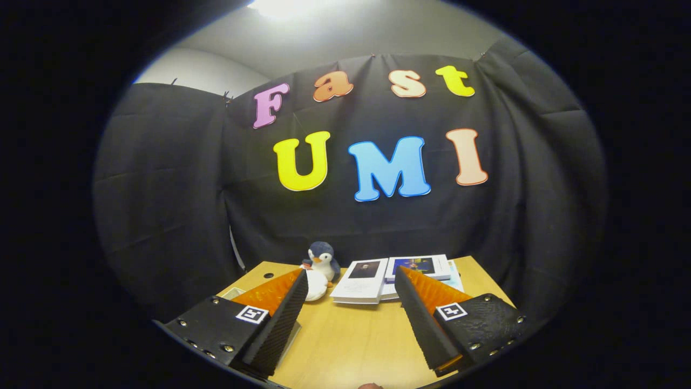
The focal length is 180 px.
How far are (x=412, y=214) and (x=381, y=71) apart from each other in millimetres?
901

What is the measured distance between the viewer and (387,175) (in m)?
0.795

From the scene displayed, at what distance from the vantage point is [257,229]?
3.313 feet

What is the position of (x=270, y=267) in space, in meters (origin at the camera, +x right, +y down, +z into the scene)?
(-0.454, 0.427, 0.870)

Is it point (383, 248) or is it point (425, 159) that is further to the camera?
point (383, 248)

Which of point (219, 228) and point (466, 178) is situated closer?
point (466, 178)

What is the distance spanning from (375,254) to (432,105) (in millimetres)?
915

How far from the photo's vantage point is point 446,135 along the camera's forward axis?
68.9 centimetres

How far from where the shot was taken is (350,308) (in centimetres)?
50.0

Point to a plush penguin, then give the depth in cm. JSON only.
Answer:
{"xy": [322, 265], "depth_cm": 67.5}

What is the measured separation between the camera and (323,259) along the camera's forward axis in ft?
2.189

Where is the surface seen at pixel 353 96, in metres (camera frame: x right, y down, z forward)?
(0.019, -0.618, 0.767)

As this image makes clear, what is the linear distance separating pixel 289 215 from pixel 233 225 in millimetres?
476

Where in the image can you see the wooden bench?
[351,346]

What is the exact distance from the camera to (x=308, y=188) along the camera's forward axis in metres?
0.889

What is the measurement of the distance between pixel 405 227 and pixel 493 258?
53.2 centimetres

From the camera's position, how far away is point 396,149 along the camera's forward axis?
76.5cm

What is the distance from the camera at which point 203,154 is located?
0.766 m
